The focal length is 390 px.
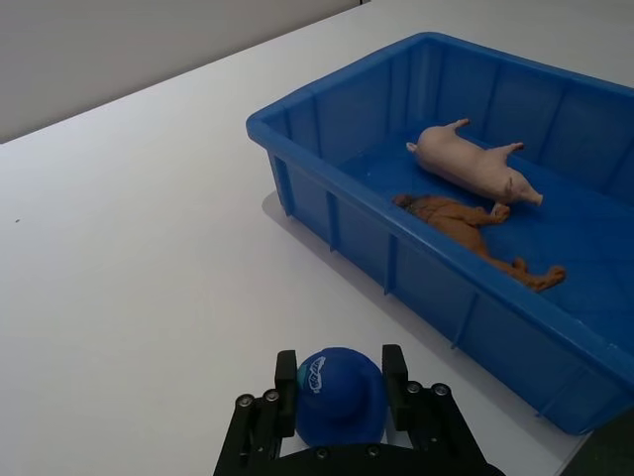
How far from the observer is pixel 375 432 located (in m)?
0.162

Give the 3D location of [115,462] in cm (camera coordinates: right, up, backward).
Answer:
(-9.4, -10.6, -17.9)

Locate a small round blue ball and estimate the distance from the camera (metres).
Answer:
(340, 394), 0.156 metres

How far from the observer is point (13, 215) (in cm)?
29.2

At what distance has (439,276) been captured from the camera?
0.570ft

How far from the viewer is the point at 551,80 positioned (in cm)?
24.5

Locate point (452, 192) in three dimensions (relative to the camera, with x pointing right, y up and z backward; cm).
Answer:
(9.2, 2.7, -27.0)

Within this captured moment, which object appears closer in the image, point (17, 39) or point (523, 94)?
point (523, 94)

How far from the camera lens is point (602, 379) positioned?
12.2cm

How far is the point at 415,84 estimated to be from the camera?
0.314 m

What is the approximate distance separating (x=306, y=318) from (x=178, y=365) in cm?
7.3

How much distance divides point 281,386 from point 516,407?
11.0 cm

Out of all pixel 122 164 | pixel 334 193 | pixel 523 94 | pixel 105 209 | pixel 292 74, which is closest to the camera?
pixel 334 193

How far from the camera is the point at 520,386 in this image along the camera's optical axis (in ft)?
0.576

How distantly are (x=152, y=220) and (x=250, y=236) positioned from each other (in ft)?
0.251

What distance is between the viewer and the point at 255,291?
0.236 meters

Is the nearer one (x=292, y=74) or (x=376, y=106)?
(x=376, y=106)

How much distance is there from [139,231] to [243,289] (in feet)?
0.315
